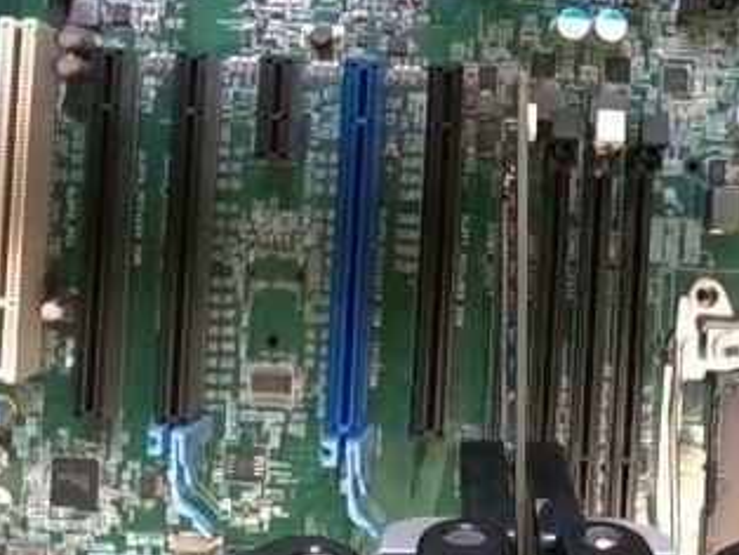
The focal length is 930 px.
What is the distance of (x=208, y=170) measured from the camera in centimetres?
23.0

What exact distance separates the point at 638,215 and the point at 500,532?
0.419ft

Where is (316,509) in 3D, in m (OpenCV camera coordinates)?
(-0.013, 0.058, 0.238)

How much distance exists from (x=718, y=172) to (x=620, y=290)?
0.039m

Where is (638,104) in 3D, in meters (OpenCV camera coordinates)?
(0.068, -0.044, 0.227)

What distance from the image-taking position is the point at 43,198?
232mm

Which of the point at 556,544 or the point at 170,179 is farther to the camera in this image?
the point at 170,179

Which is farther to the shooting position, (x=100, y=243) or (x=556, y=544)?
(x=100, y=243)

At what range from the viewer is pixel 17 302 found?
0.224m

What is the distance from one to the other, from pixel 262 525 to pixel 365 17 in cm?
13.0

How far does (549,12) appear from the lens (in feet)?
0.746

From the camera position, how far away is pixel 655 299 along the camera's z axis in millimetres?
230

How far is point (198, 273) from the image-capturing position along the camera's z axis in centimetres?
23.3

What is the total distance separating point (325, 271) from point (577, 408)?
7.1cm

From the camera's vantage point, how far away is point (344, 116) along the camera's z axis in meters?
0.223

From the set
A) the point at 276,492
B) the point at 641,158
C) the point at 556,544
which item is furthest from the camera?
the point at 276,492

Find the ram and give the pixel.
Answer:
[521, 316]

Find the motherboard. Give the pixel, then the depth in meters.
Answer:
(255, 316), 0.237 meters

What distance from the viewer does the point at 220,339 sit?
0.237m
